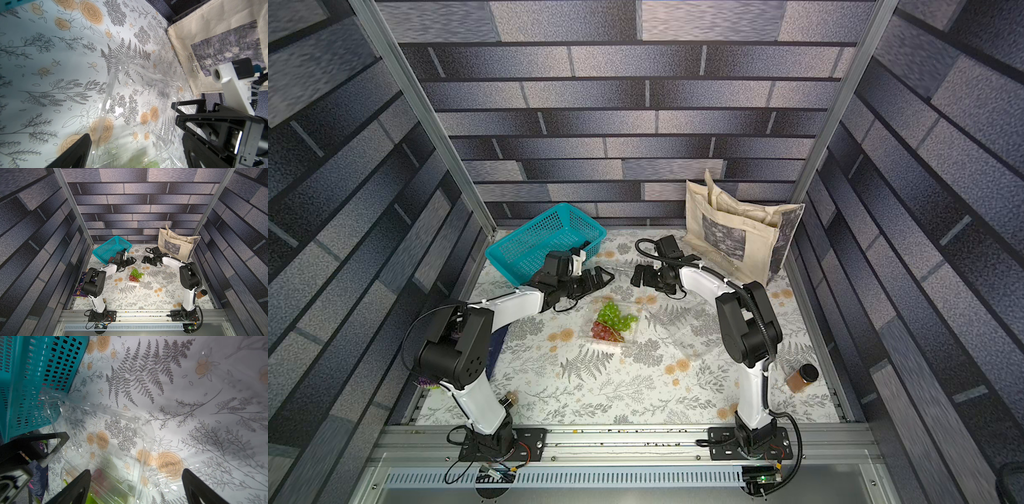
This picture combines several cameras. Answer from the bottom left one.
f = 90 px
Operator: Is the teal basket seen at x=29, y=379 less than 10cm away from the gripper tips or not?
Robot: No
